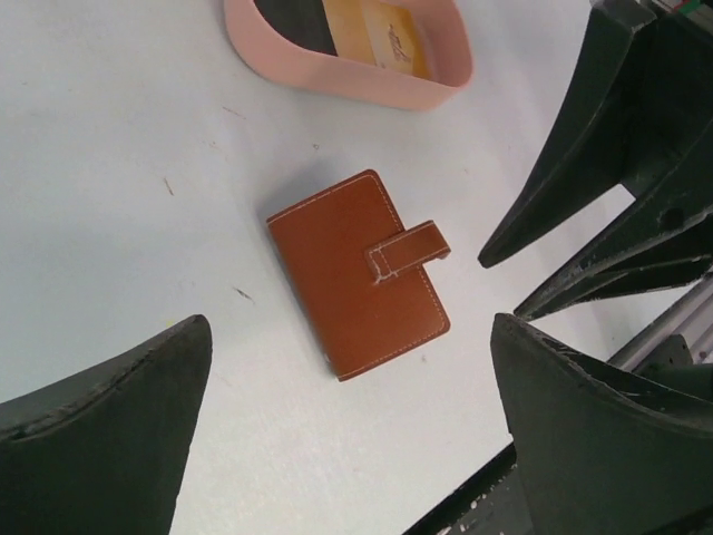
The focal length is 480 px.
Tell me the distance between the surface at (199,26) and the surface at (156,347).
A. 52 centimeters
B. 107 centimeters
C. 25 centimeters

C

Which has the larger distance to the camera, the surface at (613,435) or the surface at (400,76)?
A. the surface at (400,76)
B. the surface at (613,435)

A

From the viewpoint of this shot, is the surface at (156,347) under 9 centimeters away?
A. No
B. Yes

A

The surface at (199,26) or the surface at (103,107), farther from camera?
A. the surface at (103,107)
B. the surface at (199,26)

B

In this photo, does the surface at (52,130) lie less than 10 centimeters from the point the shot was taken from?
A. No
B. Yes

A

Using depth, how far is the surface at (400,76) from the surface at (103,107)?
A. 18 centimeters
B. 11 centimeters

A

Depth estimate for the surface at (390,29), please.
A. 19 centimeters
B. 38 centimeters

B

